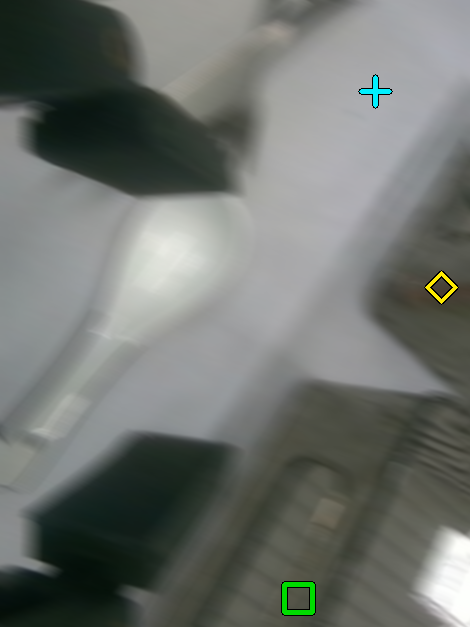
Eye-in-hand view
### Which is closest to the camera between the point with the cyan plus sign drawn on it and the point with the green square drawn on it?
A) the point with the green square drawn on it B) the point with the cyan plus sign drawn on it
A) the point with the green square drawn on it

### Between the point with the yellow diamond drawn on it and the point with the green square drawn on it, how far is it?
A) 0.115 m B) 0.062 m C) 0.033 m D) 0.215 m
A) 0.115 m

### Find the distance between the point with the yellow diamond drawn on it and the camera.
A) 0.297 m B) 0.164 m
B) 0.164 m

